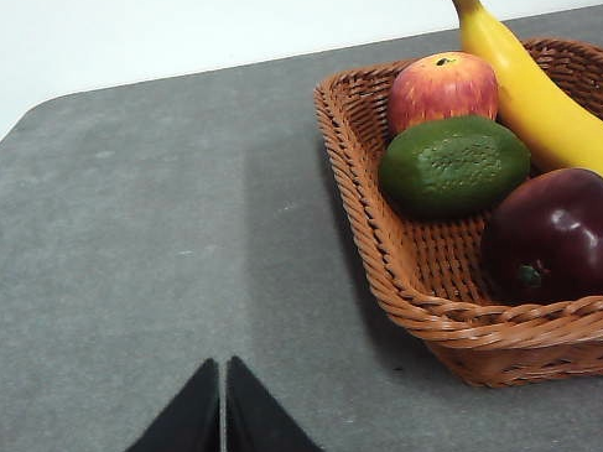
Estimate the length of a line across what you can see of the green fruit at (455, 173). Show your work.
Actual size ≈ 5.5 cm
Edge pixels: (446, 119), (462, 214)
Size in pixels = sqrt((462 - 446)^2 + (214 - 119)^2) = 96 px
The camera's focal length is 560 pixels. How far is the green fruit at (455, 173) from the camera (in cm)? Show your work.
Depth = focal length * actual size / size in pixels = 560 * 5.5 / 96 = 32.1 cm
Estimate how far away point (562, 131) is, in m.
0.33
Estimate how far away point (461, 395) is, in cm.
24.6
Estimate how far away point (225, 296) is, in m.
0.33
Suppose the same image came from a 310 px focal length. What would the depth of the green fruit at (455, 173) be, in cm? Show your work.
Depth = focal length * actual size / size in pixels = 310 * 5.5 / 96 = 17.8 cm
